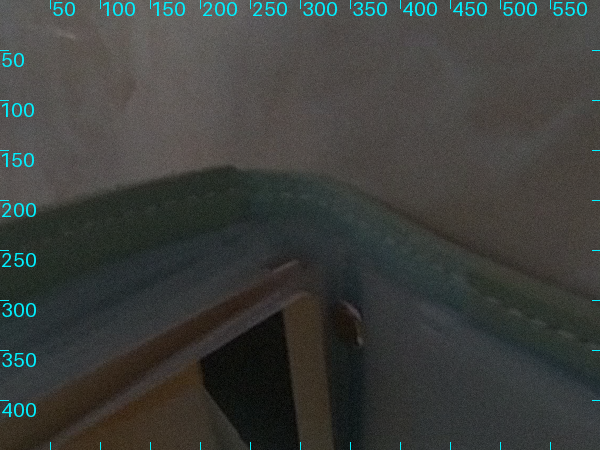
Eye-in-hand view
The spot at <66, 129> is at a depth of 18.6 cm.
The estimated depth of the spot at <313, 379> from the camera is 9.6 cm.
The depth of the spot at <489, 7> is 8.3 cm.
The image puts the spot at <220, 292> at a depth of 9.2 cm.
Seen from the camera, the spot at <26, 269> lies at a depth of 8.6 cm.
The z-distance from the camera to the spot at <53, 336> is 8.4 cm.
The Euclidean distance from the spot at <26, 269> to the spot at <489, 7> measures 5.3 cm.
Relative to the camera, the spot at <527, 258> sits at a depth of 8.5 cm.
